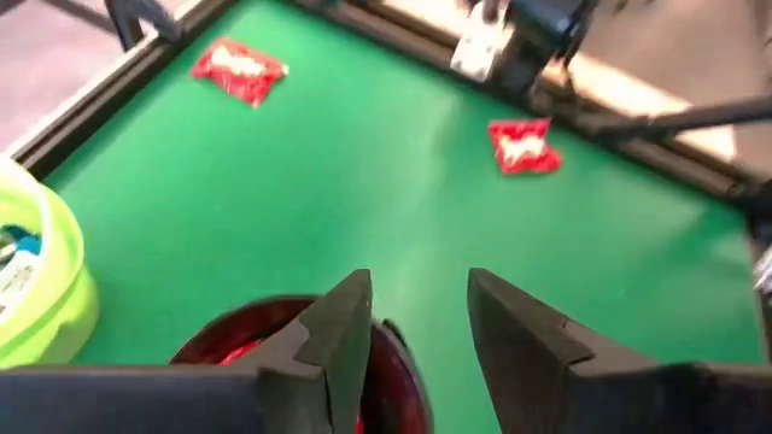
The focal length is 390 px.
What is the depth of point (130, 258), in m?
0.319
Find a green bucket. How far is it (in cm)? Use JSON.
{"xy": [46, 327], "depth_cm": 21.2}
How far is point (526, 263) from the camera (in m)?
0.403
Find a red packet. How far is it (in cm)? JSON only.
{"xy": [237, 66], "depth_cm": 43.1}
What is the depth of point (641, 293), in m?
0.416
